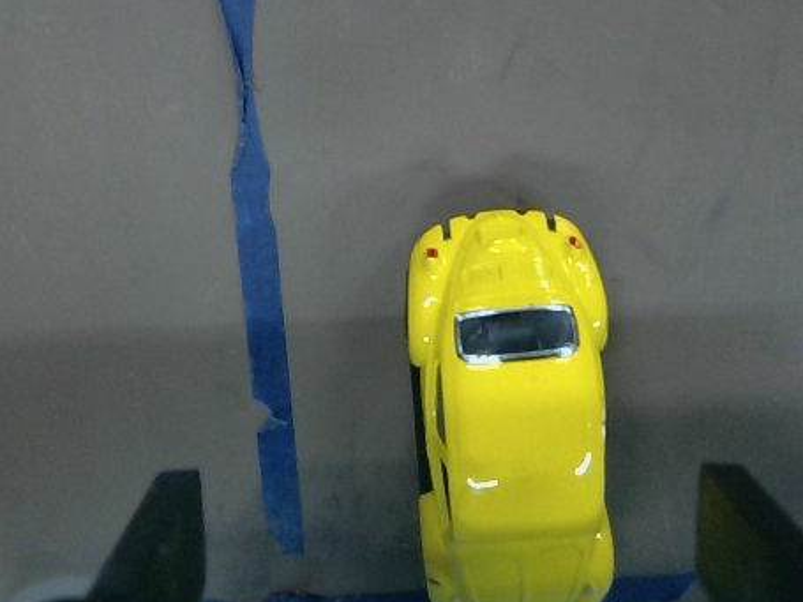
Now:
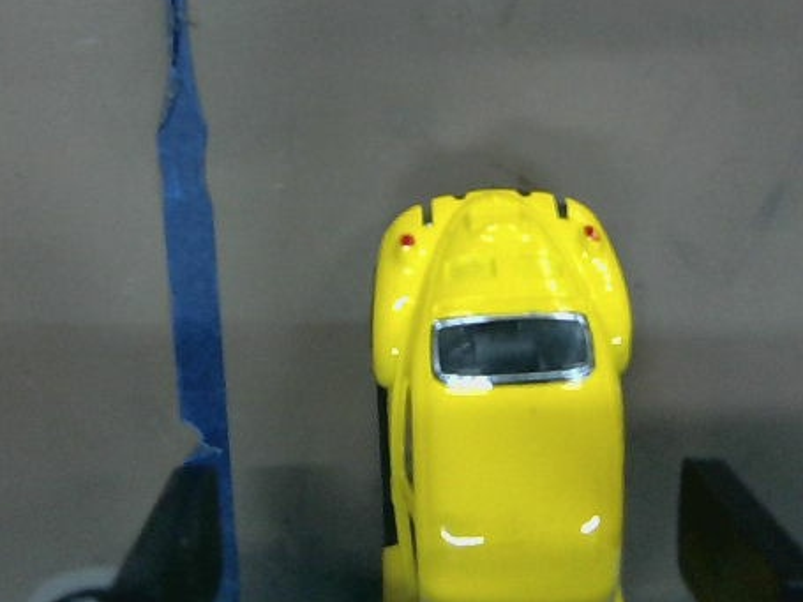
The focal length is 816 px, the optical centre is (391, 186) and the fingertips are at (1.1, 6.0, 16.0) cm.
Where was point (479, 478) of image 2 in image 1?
[494, 433]
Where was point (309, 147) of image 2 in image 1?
[351, 181]
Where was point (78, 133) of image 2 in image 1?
[168, 176]
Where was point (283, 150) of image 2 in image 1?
[331, 184]
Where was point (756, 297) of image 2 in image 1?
[707, 286]
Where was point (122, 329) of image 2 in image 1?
[205, 329]
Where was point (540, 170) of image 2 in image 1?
[534, 192]
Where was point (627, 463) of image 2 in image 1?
[608, 419]
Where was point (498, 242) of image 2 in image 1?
[503, 252]
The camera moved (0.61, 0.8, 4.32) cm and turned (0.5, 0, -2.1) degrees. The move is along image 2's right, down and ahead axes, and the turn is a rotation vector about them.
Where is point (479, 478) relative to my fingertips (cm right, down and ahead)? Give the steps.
Match in image 1: (494, 433)
Lens distortion: small
Corrected for the turn = (494, 433) rotated by (-0.5, 0, 2.1) degrees = (485, 444)
Parallax in y = 444 − 478 = -34 px
Pixels from centre = 444 − 186 = 258 px
Depth = (focal length × move down − pixels from centre × move ahead) / parallax = (816 × 0.8 − 258 × 4.32) / (-34) = (652.8 − 1114.56) / (-34) = -461.76 / (-34) = 13.6 cm
Right of the camera = (x − centre x) × depth / focal length = (479 − 391) × 13.6 / 816 = 1.5 cm
Down from the camera = (y − centre y) × depth / focal length = (478 − 186) × 13.6 / 816 = 4.9 cm
Offset = (right, down, depth) − fingertips = (1.5, 4.9, 13.6) − (1.1, 6.0, 16.0) = (0.4, -1.1, -2.4) cm
Between the fingers? maybe
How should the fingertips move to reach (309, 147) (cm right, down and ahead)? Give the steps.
Match in image 1: (351, 181)
Lens distortion: small
Corrected for the turn = (351, 181) rotated by (-0.5, 0, 2.1) degrees = (351, 187)
Parallax in x = 351 − 309 = 42 px
Pixels from centre = 351 − 391 = -40 px
Depth = (focal length × move right − pixels from centre × move ahead) / parallax = (816 × 0.61 − (-40) × 4.32) / 42 = (497.76 − (-172.8)) / 42 = 670.56 / 42 = 16.0 cm
Right of the camera = (x − centre x) × depth / focal length = (309 − 391) × 16.0 / 816 = -1.6 cm
Down from the camera = (y − centre y) × depth / focal length = (147 − 186) × 16.0 / 816 = -0.8 cm
Offset = (right, down, depth) − fingertips = (-1.6, -0.8, 16.0) − (1.1, 6.0, 16.0) = (-2.7, -6.8, 0.0) cm
Between the fingers? no
